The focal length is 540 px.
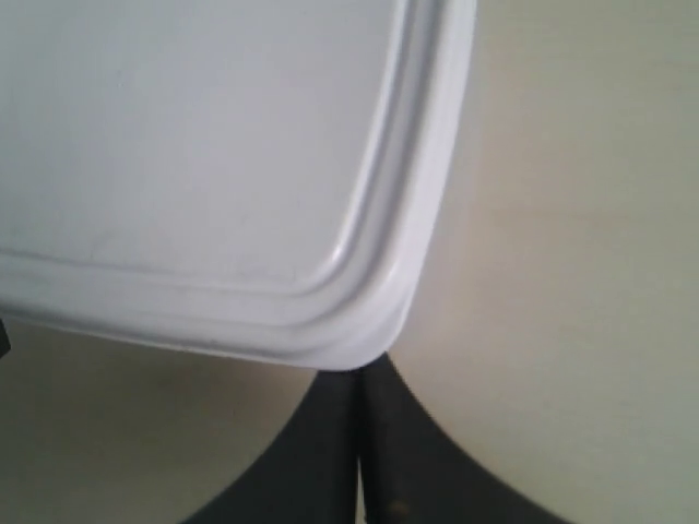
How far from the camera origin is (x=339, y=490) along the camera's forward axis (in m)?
0.068

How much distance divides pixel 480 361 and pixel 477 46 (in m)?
0.114

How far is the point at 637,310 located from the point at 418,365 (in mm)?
64

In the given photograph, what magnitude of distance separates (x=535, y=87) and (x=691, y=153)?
2.04 inches

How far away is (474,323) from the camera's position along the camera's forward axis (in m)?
0.166

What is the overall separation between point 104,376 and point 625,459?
16.9cm

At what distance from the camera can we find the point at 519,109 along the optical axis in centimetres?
18.4

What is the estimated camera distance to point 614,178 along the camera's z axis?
165mm

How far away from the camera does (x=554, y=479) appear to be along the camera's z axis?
0.145m

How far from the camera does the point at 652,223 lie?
15.7 cm

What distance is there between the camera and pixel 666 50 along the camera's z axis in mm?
172

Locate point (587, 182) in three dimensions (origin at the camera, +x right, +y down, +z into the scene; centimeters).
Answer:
(7.4, -1.8, 16.8)

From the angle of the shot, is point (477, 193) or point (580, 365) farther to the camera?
point (477, 193)

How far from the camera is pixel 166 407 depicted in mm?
183

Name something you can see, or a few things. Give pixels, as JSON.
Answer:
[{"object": "container", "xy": [187, 142]}]

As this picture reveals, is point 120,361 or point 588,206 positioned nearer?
point 588,206

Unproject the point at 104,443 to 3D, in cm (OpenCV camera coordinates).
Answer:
(-8.4, 7.0, 18.7)

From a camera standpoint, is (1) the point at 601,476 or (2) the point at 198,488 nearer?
(1) the point at 601,476
